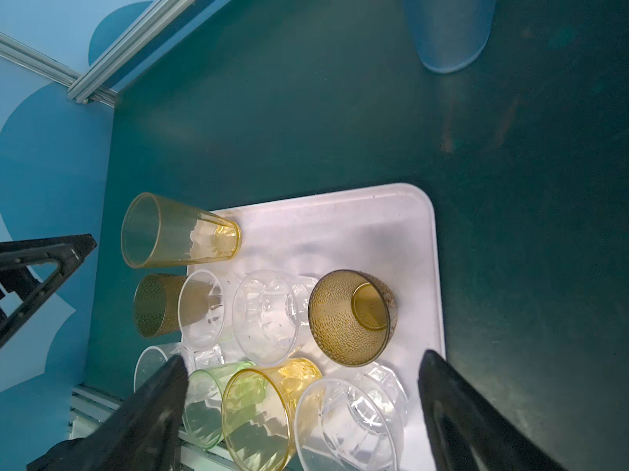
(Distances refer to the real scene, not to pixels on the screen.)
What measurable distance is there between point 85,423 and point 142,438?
2.524 feet

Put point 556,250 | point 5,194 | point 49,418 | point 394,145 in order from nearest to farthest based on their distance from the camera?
1. point 556,250
2. point 394,145
3. point 5,194
4. point 49,418

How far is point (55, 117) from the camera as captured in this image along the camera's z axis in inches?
23.95

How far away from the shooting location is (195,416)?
32.0cm

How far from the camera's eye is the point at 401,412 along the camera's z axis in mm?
266

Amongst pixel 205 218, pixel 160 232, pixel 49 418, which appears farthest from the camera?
pixel 49 418

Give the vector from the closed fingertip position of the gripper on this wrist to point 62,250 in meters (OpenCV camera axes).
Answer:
(-0.178, -0.034, 0.086)

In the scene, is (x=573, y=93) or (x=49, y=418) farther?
(x=49, y=418)

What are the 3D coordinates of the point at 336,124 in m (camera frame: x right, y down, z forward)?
(0.029, -0.140, 0.347)

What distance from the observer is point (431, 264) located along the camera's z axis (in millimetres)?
278

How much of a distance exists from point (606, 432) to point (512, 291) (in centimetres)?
10.1

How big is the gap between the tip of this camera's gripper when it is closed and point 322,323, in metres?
0.169

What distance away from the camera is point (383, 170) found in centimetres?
31.1

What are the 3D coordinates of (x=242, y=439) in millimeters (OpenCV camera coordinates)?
(-73, 190, 275)

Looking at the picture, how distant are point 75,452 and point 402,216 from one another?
0.286m

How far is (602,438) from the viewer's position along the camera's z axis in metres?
0.217

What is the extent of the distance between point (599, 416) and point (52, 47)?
3.464 feet

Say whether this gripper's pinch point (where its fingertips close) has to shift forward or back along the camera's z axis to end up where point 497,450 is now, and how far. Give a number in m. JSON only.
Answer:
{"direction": "back", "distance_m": 0.031}

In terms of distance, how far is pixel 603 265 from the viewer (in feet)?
0.728

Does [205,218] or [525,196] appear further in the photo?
[205,218]

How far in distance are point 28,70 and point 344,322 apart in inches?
35.49

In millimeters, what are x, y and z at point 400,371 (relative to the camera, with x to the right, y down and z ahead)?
(86, 127, 283)

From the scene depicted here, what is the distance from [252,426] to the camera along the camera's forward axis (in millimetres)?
290

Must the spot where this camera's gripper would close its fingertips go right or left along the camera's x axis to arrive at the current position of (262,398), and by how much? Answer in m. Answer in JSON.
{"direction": "left", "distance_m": 0.053}

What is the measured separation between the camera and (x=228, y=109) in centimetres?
45.7

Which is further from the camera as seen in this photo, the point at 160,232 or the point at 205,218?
the point at 205,218

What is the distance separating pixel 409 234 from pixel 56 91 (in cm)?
89.8
